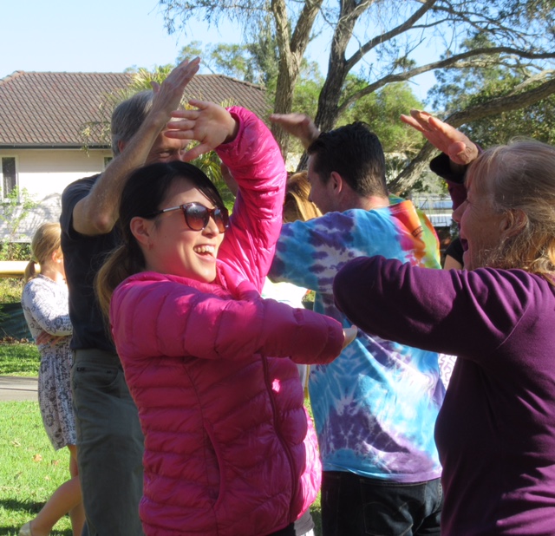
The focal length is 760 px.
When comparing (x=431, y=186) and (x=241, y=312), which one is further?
(x=431, y=186)

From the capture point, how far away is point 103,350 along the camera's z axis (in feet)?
10.1

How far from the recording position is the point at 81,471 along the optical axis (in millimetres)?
3012

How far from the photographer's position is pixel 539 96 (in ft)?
37.7

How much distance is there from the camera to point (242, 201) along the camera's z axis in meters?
2.41

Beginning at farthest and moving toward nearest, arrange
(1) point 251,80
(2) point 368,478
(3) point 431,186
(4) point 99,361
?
(1) point 251,80 > (3) point 431,186 > (4) point 99,361 > (2) point 368,478

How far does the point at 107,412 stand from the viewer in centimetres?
306

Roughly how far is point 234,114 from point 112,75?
3741cm

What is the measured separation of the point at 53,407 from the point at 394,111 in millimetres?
19436

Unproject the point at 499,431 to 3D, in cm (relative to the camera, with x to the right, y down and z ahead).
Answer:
(51, 37, 173)

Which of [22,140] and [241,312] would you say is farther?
[22,140]

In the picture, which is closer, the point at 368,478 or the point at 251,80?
the point at 368,478

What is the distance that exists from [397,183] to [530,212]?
10.2m

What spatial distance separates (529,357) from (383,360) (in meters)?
0.96

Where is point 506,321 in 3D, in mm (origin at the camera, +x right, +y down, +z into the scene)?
(497, 116, 1641)

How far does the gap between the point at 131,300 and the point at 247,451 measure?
19.1 inches

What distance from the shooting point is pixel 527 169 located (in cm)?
182

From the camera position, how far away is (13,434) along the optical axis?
755 cm

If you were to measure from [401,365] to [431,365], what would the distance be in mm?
149

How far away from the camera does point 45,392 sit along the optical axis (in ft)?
15.7

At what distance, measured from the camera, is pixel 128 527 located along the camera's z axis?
116 inches

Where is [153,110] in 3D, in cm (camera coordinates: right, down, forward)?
(-42, -53, 256)

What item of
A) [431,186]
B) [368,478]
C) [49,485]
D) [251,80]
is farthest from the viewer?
[251,80]
